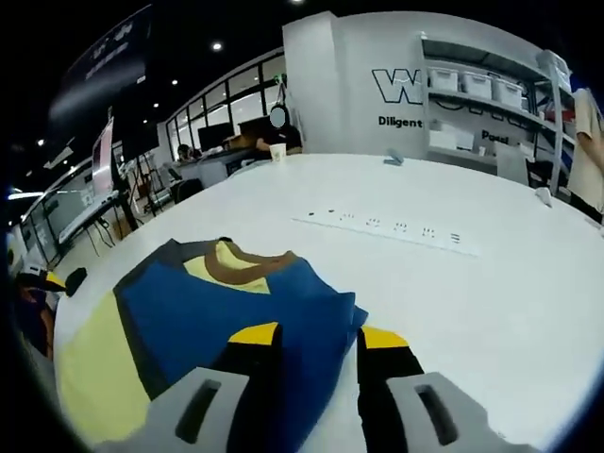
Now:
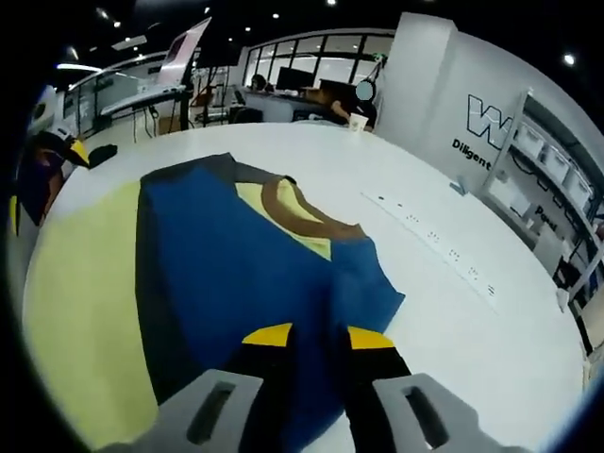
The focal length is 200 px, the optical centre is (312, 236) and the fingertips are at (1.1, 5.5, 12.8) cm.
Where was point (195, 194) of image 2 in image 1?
[157, 287]
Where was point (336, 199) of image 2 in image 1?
[269, 237]
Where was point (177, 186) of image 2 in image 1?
[142, 284]
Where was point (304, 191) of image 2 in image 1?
[239, 244]
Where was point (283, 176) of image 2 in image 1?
[218, 238]
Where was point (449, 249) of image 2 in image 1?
[394, 224]
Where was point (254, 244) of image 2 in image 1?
[209, 308]
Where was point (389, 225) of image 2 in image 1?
[324, 234]
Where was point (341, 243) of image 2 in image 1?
[276, 276]
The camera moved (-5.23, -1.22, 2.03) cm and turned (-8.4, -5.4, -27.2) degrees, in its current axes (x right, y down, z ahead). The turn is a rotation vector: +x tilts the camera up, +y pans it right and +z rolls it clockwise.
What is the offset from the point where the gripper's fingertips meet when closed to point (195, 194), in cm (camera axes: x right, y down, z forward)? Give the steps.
Match in image 1: (157, 287)
Lens distortion: too large to triangulate
Depth by eye ≈ 19.6 cm
Right of the camera ≈ -13.3 cm
Down from the camera ≈ -4.7 cm
Offset = (right, down, depth) − fingertips = (-13.3, -4.7, 19.6) − (1.1, 5.5, 12.8) = (-14.4, -10.2, 6.8) cm
Between the fingers? no
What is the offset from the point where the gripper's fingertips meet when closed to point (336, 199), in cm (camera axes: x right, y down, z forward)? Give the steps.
Match in image 1: (269, 237)
Lens distortion: small
Corrected for the turn = (269, 237) rotated by (8.4, 5.4, 27.2) degrees = (298, 193)
Disparity in x = 298 − 336 = -38 px
Pixels from centre = 298 − 312 = -14 px
Depth = (focal length × move right − pixels from centre × move ahead) / disparity = (200 × (-5.23) − (-14) × 2.03) / (-38) = (-1046 − (-28.42)) / (-38) = -1017.58 / (-38) = 26.8 cm
Right of the camera = (x − centre x) × depth / focal length = (336 − 312) × 26.8 / 200 = 3.2 cm
Down from the camera = (y − centre y) × depth / focal length = (199 − 236) × 26.8 / 200 = -5.0 cm
Offset = (right, down, depth) − fingertips = (3.2, -5.0, 26.8) − (1.1, 5.5, 12.8) = (2.1, -10.5, 14.0) cm
Between the fingers? no
